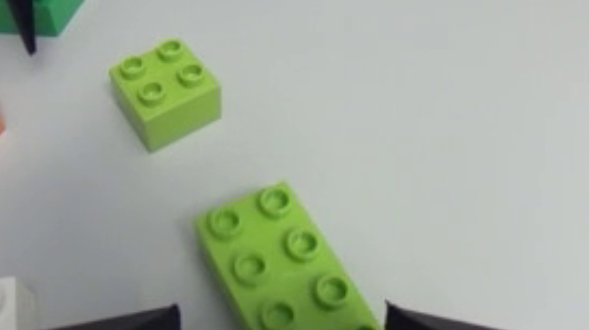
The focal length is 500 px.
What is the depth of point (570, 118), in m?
0.211
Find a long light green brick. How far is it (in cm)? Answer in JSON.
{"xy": [292, 296], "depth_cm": 13.4}
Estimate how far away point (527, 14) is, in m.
0.254
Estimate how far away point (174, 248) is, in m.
0.159
